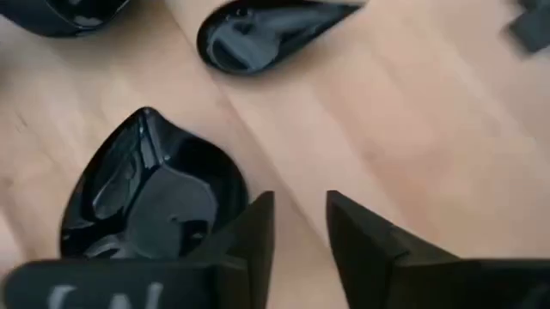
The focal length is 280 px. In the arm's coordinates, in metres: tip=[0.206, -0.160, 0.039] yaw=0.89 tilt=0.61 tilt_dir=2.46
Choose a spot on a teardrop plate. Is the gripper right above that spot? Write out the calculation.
Teardrop plate: at (150, 202)
Where the gripper would land: (295, 214)
Offset right in the picture ≈ -0.074 m
Offset up in the picture ≈ 0.004 m
Picture right, in the arm's axes = (cos(yaw), sin(yaw)) = (cos(0.89), sin(0.89)) = (0.629, 0.777)
Picture up, in the arm's axes = (-sin(yaw), cos(yaw)) = (-0.777, 0.629)
Move = offset right · picture right + offset up · picture up = -0.074 · (0.629, 0.777) + 0.004 · (-0.777, 0.629) = (-0.050, -0.055) m
New position = tip + move = (0.206, -0.160) + (-0.050, -0.055) = (0.156, -0.215) m
Distance to move = √((-0.050)² + (-0.055)²) = 0.074 m
Lined up (within 0.02 m)? 0.074 ≥ 0.02, so no
